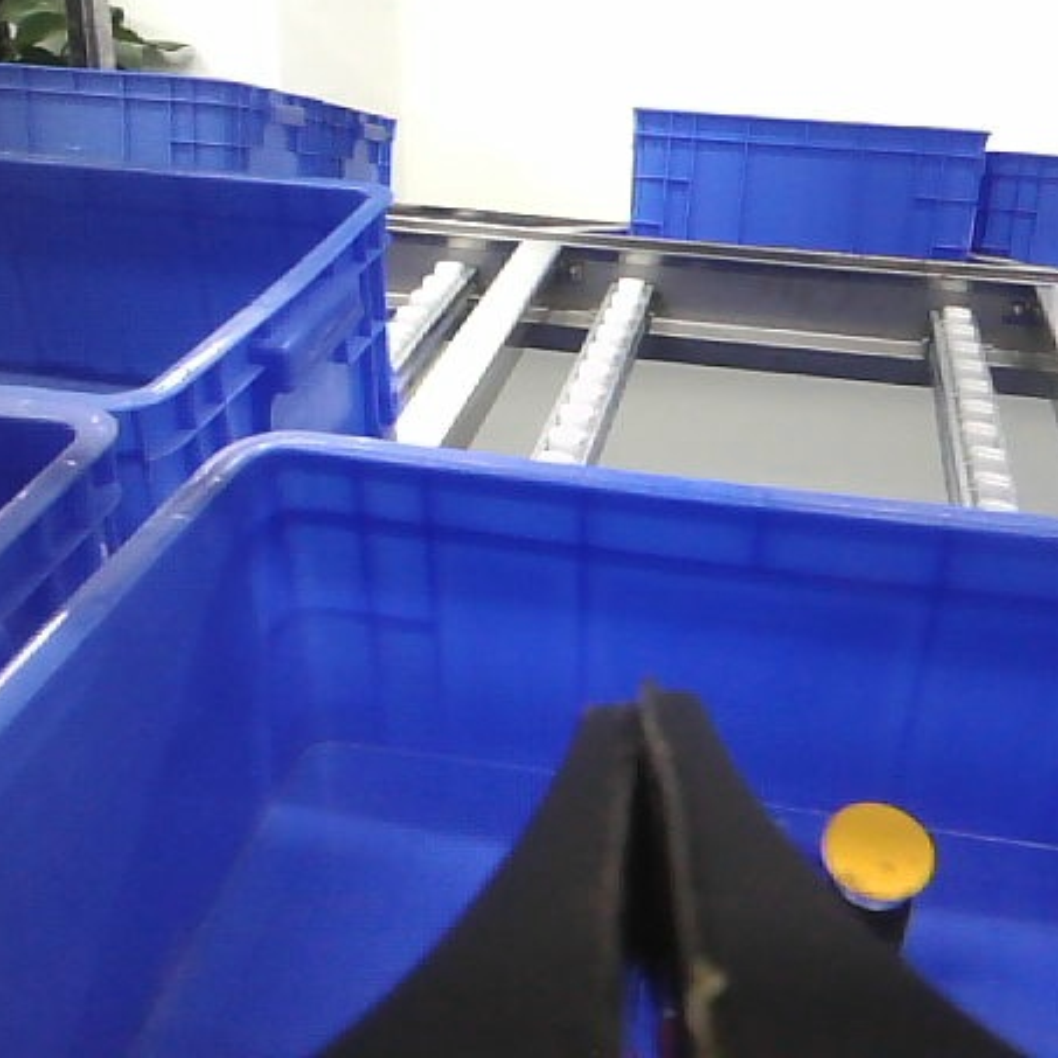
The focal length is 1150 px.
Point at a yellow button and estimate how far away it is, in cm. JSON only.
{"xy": [876, 846], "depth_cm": 40.2}
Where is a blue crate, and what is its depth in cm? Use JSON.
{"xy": [736, 181], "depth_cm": 145.5}
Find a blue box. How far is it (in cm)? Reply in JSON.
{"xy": [26, 288], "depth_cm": 82.7}
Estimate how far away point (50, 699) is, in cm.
34.6
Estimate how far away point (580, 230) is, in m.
1.171
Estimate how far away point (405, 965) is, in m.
0.447
